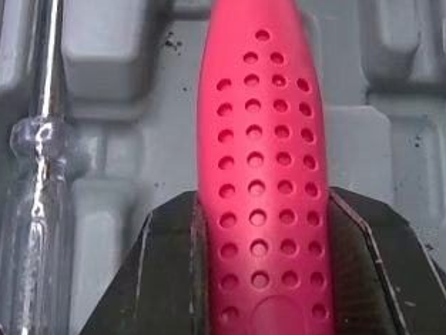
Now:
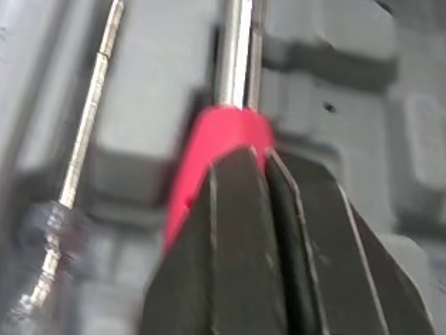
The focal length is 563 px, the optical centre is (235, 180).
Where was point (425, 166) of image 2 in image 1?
[391, 26]
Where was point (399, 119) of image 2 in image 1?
out of view
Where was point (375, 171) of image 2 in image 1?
[346, 35]
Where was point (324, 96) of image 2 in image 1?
out of view
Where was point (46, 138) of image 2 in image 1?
[17, 54]
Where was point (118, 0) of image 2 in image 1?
out of view
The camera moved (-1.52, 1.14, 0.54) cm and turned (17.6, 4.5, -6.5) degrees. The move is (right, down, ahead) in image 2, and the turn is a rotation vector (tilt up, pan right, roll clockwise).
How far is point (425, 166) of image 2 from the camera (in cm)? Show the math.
Match in image 1: (391, 26)
Lens distortion: small
Corrected for the turn = (391, 26) rotated by (-17.6, -4.5, 6.5) degrees = (346, 219)
Parallax in x = 346 − 425 = -79 px
Pixels from centre = 346 − 235 = 111 px
Depth = (focal length × move right − pixels from centre × move ahead) ÷ parallax = (563 × (-1.52) − 111 × 0.54) ÷ (-79) = (-855.76 − 59.94) ÷ (-79) = -915.7 ÷ (-79) = 11.6 cm
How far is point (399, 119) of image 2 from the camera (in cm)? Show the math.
Match in image 1: out of view, so can't triangulate
Depth by eye ≈ 12.9 cm
